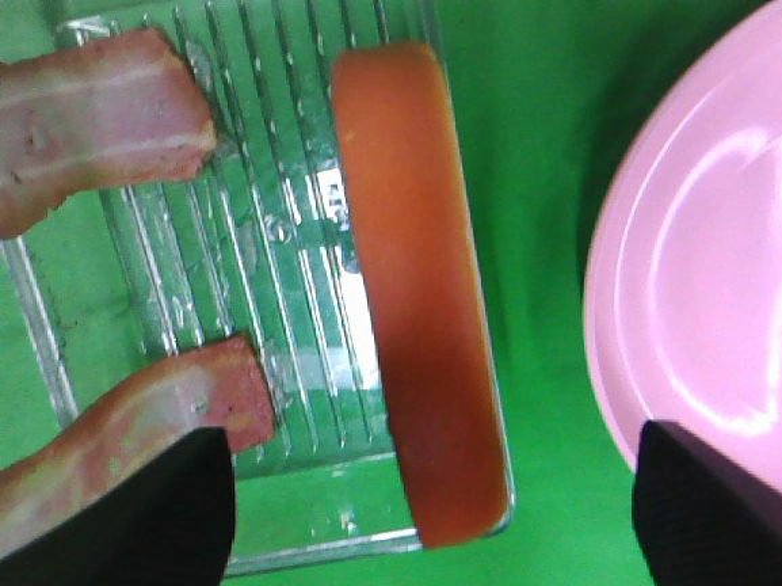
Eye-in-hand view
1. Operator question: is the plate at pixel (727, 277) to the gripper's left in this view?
No.
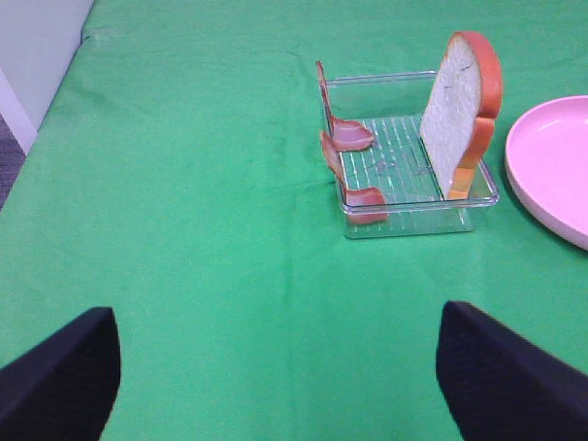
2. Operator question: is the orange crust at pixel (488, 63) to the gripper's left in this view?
No.
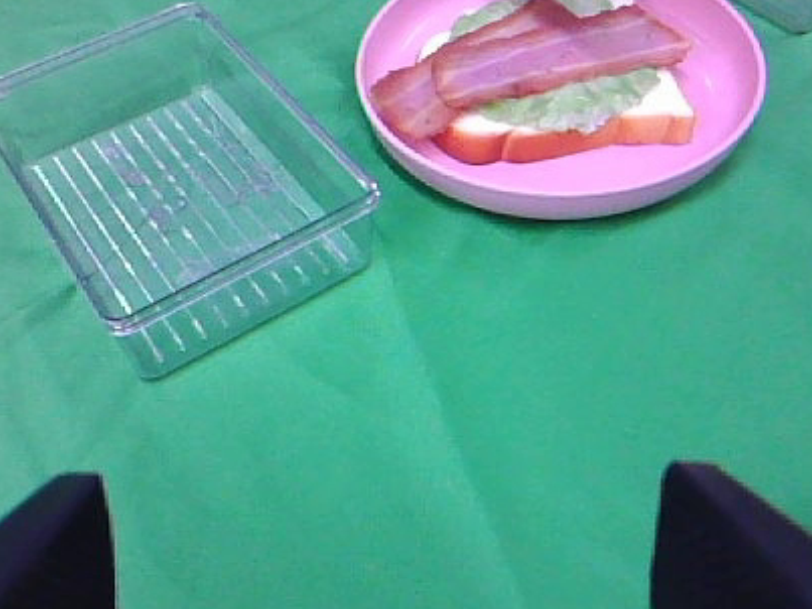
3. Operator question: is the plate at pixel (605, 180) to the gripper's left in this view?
No.
